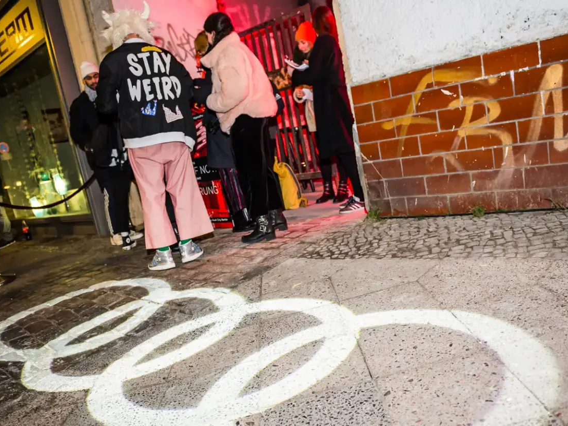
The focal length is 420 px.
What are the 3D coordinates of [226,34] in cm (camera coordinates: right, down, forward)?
(-51, -158, 375)

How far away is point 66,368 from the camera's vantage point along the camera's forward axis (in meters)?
2.28

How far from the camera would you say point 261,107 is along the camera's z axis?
3907mm

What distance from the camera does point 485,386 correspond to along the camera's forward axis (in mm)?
1451

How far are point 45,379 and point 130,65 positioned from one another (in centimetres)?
241

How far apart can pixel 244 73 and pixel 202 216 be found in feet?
4.39

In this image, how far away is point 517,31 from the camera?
3.09 metres

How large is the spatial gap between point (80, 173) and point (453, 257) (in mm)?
5606

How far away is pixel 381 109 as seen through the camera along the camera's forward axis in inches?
149

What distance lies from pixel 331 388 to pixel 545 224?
7.31ft

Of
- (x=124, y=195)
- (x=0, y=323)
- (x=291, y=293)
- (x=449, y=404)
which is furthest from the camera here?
(x=124, y=195)

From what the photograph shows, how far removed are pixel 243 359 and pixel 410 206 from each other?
2.42 metres

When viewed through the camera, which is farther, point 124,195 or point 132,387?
point 124,195

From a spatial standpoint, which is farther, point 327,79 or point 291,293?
point 327,79

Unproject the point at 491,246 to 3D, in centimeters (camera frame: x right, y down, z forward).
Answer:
(138, 22, 277)

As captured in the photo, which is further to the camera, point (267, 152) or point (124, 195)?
point (124, 195)

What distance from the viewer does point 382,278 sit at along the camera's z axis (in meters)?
2.57

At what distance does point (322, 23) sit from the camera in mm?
4602

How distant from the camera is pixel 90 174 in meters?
6.29

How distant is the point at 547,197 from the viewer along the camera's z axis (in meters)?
3.24

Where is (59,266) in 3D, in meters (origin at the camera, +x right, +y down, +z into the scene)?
(-2.63, 0.63, 5.02)

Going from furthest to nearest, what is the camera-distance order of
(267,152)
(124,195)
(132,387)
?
(124,195), (267,152), (132,387)

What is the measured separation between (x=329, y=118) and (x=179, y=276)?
2.34m
